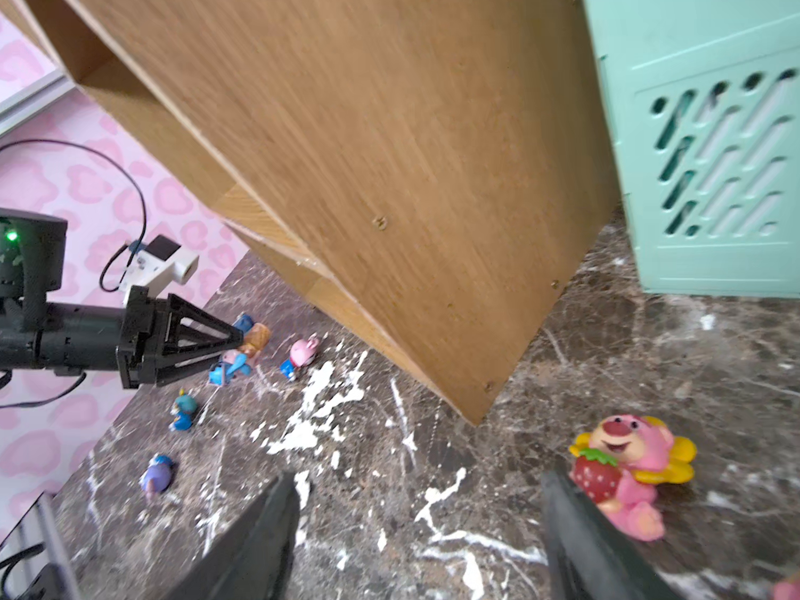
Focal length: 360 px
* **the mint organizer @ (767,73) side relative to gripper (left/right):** Right
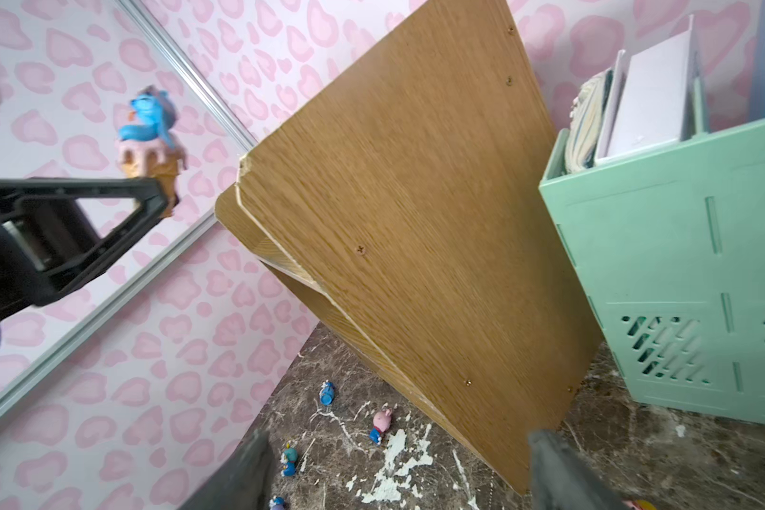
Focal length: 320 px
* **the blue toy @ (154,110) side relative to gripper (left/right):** Left
